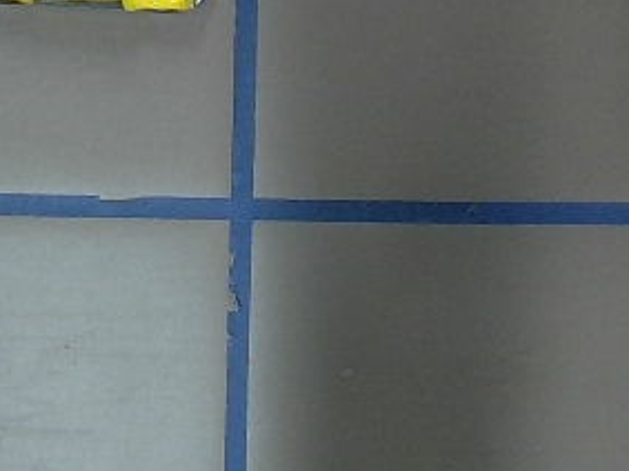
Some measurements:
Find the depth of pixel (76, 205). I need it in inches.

About 18.0 in.

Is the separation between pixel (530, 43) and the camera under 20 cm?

No

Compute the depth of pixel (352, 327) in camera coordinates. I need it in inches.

Maybe 18.4 in.

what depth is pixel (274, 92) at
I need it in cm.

It's roughly 45.7 cm from the lens.

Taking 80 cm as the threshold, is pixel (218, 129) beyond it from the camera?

No

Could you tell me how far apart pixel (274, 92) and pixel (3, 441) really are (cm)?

approx 20.3 cm

